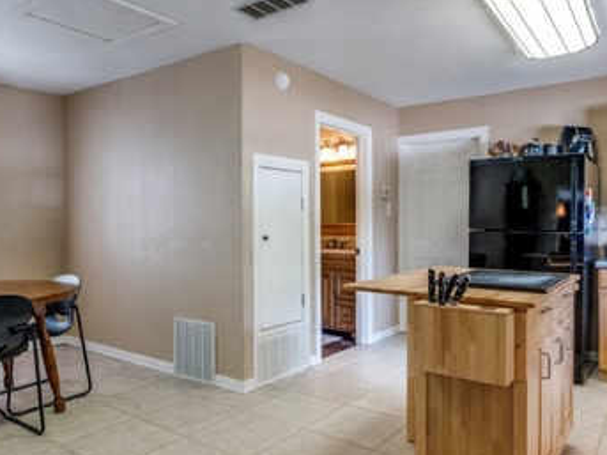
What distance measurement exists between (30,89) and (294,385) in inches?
153

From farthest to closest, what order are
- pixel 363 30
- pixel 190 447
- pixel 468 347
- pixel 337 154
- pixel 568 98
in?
pixel 337 154 > pixel 568 98 > pixel 363 30 > pixel 190 447 > pixel 468 347

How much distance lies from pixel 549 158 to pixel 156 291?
11.1 ft

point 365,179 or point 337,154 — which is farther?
point 337,154

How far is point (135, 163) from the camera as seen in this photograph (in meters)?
4.48

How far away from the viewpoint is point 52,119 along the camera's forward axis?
203 inches

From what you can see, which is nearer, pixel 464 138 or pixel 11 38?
pixel 11 38

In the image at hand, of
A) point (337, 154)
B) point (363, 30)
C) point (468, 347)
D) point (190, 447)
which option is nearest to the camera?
point (468, 347)

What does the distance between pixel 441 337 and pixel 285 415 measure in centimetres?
164

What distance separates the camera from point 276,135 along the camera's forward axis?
3944 millimetres

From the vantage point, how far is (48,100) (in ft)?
16.9

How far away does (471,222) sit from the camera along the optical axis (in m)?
4.19

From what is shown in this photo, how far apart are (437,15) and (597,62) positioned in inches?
67.7

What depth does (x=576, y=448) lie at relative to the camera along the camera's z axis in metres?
2.65

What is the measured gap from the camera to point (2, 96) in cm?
481

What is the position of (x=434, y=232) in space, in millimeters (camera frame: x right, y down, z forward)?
(1417, 60, 5295)

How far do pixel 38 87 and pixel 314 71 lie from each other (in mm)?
2776

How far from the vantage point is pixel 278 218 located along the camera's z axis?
157 inches

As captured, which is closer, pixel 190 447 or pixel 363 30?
pixel 190 447

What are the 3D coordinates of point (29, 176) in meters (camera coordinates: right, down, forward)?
(-2.73, -0.51, 4.99)

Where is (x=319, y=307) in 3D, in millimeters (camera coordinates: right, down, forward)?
(144, 708, 4365)

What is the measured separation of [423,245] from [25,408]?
3918 millimetres

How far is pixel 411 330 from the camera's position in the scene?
2032 millimetres
